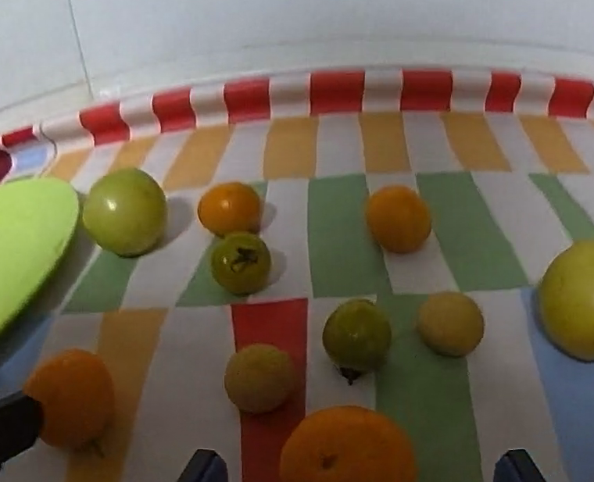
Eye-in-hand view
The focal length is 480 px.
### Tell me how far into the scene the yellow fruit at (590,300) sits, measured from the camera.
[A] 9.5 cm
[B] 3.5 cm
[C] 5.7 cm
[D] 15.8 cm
D

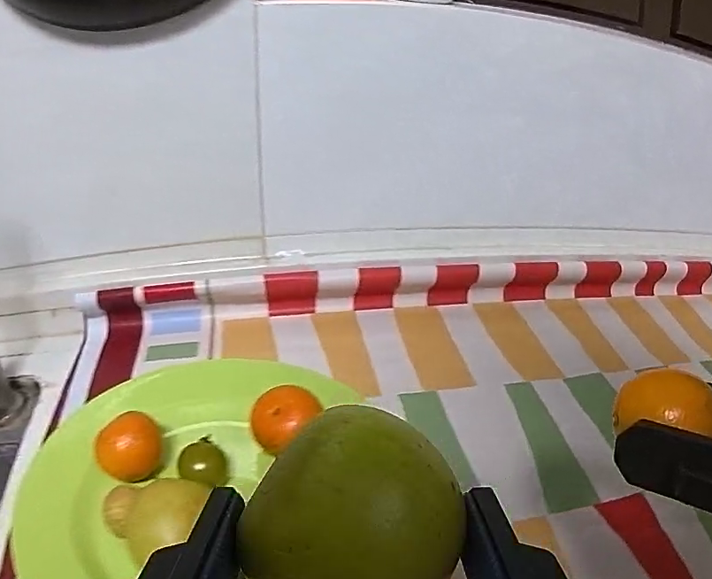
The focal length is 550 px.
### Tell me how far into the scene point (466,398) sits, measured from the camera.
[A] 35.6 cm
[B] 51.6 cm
A

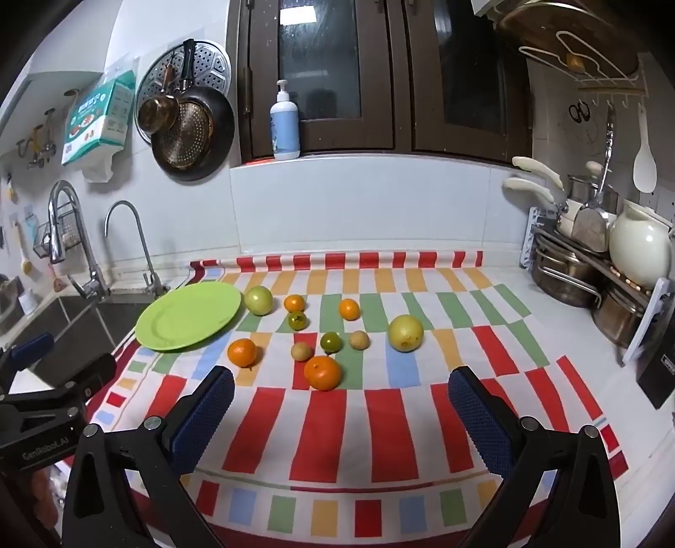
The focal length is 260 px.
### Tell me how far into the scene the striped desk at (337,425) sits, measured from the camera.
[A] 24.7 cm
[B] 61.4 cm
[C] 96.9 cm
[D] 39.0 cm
A

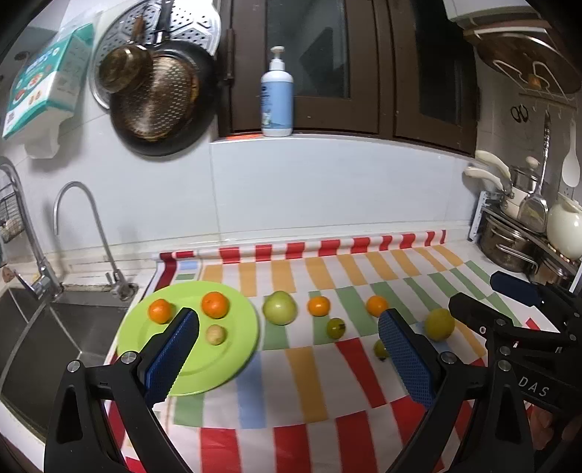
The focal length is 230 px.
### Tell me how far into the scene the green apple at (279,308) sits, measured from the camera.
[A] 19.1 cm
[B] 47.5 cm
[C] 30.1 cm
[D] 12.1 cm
C

